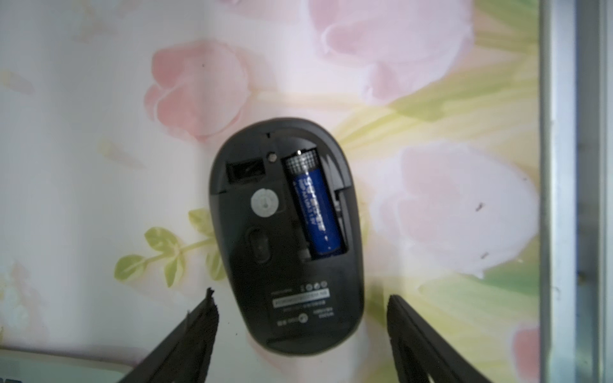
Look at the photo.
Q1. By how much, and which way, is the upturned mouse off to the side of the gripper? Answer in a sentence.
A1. It comes to 0.8 centimetres to the left.

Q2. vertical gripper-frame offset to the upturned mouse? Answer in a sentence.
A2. The upturned mouse is 3.6 centimetres up.

